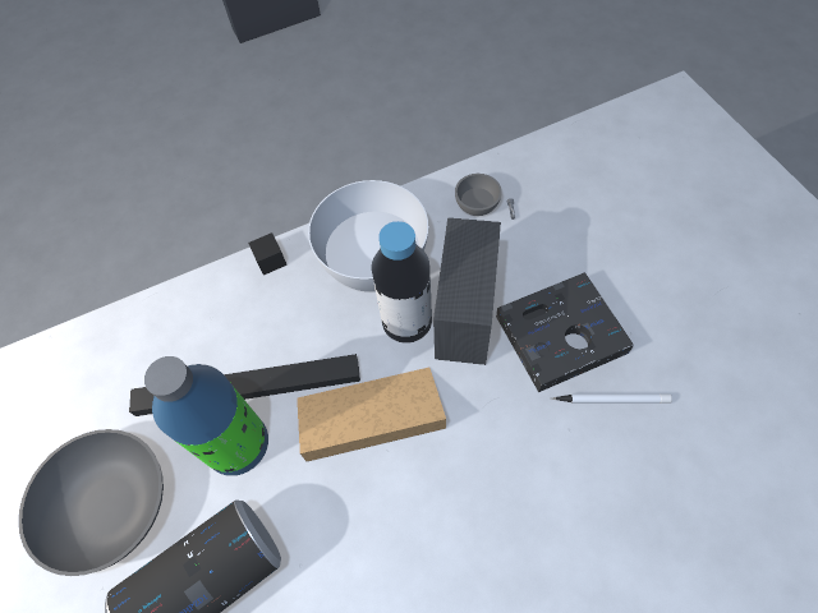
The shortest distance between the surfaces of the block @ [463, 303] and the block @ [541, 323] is 0.6 cm.
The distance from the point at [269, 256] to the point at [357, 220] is 10.8 cm.
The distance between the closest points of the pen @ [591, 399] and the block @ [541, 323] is 1.1 cm.
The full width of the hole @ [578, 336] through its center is 2.6 cm.
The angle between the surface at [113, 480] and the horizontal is 0 degrees.
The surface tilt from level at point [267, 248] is 1 degree.
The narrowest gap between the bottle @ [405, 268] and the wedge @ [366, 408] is 3.1 cm.
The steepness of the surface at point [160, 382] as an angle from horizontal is 0 degrees.
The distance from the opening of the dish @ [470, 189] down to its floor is 1.7 cm.
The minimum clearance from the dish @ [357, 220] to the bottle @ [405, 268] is 0.4 cm.
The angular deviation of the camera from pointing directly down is 29 degrees.
